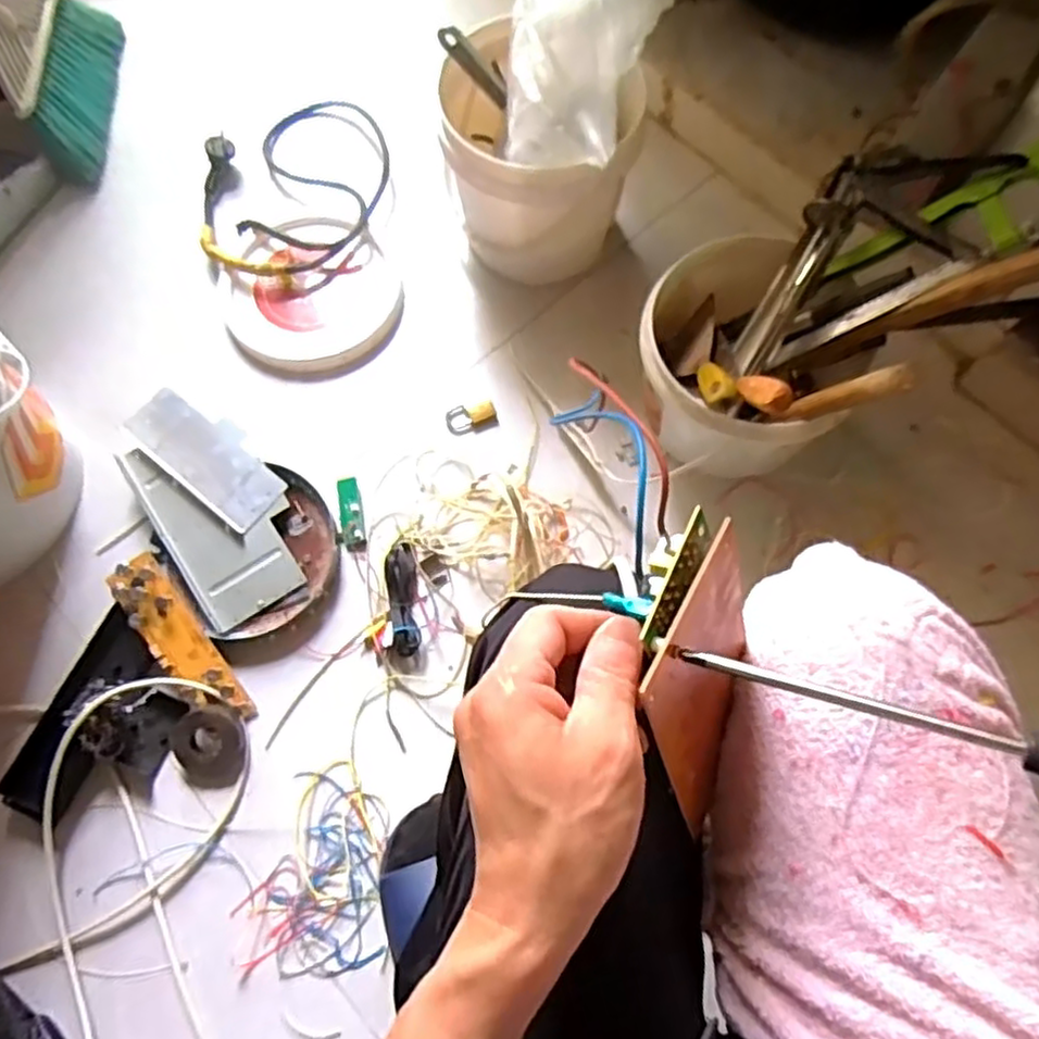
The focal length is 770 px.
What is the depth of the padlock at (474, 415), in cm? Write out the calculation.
Edge pixels: (445, 423), (496, 412)
True size ~ 6.2 cm
Size in the image = sqrt((496 - 445)**2 + (423 - 412)**2) = 52 px
Depth = focal length * true size / size in the image = 770 * 6.2 / 52 = 91.8 cm
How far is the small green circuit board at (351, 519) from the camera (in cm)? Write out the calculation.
Edge pixels: (346, 477), (356, 551)
True size ~ 8.4 cm
Size in the image = sqrt((356 - 346)**2 + (551 - 477)**2) = 75 px
Depth = focal length * true size / size in the image = 770 * 8.4 / 75 = 86.2 cm
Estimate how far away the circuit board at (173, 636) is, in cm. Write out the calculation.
Edge pixels: (138, 554), (248, 720)
True size ~ 20.8 cm
Size in the image = sqrt((248 - 138)**2 + (720 - 554)**2) = 199 px
Depth = focal length * true size / size in the image = 770 * 20.8 / 199 = 80.5 cm
